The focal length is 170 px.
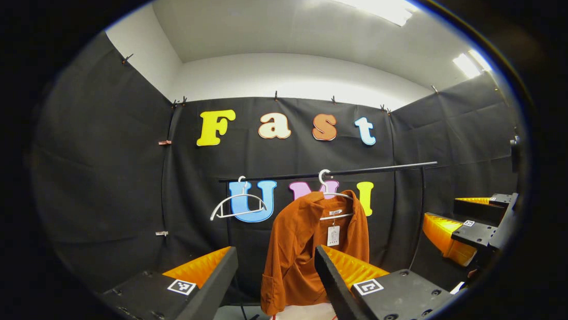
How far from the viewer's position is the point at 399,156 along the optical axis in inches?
49.08

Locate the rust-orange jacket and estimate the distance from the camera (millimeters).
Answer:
(307,252), 530 millimeters

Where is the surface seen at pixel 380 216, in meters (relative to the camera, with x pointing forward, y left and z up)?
(1.156, -0.837, -0.525)

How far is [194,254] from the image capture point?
875 mm

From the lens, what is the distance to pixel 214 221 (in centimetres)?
98.3

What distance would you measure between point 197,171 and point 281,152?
630mm

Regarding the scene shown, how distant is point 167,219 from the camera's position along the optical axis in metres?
0.845

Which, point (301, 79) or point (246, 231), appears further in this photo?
point (301, 79)

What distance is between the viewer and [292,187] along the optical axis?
1.098 metres

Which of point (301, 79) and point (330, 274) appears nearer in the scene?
point (330, 274)

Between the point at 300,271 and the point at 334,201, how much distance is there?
355 mm

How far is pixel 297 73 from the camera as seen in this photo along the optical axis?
5.900 ft

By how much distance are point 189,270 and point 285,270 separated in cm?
50.8

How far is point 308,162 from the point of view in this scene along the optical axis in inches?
47.88

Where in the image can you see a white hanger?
(327, 192)

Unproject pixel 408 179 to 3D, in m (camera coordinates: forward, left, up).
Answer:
(1.120, -1.091, -0.161)

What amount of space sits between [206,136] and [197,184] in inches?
16.06

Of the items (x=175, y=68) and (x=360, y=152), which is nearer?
(x=360, y=152)

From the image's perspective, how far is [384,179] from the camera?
4.026 ft
